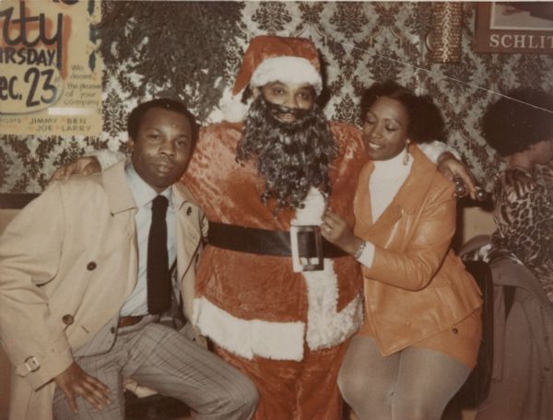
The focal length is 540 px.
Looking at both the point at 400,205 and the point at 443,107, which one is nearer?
the point at 400,205

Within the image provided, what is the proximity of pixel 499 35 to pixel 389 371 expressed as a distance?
6.87 feet

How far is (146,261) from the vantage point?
2102 millimetres

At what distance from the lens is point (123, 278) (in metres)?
2.01

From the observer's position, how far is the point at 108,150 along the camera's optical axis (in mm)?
2398

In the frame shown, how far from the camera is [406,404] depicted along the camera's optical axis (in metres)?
2.14

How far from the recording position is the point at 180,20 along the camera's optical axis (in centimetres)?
287

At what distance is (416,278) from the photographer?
2082 millimetres

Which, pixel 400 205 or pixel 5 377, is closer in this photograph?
pixel 400 205

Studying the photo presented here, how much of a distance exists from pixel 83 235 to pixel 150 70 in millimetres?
1319

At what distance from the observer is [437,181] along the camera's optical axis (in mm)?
2191

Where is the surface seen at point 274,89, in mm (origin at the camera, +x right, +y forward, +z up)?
(-9, 2164, 479)

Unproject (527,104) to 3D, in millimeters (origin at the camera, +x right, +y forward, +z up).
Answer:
(1493, 3232, 627)

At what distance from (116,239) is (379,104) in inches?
45.4

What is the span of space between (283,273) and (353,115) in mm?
1440

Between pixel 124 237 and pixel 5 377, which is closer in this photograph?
pixel 124 237

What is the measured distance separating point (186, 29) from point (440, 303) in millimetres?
1895

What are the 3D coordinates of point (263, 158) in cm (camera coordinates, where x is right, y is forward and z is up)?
(-5, 214, 20)

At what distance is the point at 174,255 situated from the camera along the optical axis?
2221 mm

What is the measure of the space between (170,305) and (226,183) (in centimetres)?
55

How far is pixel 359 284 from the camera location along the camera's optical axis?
89.8 inches
